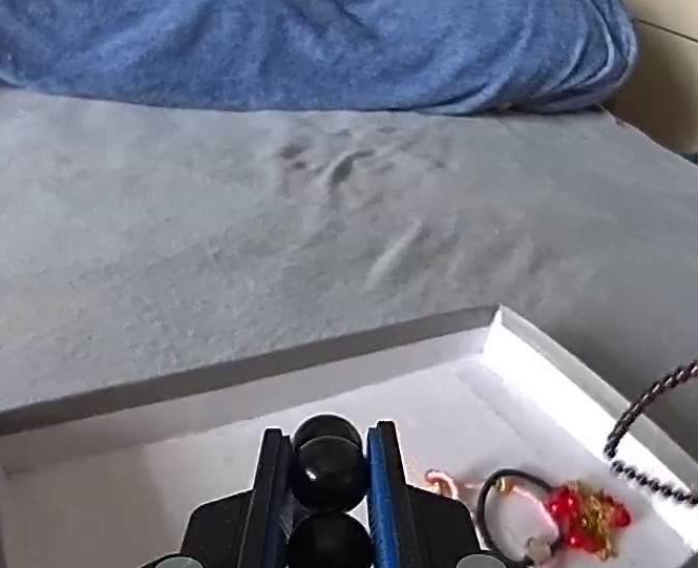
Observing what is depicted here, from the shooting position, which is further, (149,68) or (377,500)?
(149,68)

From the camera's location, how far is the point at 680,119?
1.522 metres

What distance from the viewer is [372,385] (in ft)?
1.147

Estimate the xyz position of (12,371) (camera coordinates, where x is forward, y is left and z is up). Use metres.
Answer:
(0.318, 0.184, -0.047)

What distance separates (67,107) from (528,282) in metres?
0.598

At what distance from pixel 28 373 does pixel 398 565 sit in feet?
0.985

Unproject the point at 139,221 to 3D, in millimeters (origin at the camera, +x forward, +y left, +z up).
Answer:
(483, 163, 49)

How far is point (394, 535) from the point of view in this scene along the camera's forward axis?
86 mm

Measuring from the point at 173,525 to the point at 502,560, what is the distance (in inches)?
8.16

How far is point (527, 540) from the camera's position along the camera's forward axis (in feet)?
0.884

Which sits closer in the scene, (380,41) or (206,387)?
(206,387)

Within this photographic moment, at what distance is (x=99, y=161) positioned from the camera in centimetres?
58.4

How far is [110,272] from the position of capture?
42.0cm

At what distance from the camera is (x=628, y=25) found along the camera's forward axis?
101.4cm

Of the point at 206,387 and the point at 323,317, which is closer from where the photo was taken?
the point at 206,387

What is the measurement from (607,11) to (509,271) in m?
0.749

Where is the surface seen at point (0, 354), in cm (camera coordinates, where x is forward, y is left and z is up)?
(32.6, 19.6, -3.9)

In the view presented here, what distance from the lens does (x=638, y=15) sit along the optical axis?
5.261ft

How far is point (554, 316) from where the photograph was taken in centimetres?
46.2

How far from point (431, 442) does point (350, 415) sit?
0.145 feet

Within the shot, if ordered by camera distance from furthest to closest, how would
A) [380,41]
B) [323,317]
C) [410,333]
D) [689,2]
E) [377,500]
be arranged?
[689,2], [380,41], [323,317], [410,333], [377,500]

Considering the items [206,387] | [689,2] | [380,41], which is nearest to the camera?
[206,387]

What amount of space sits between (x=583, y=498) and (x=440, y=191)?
0.407m
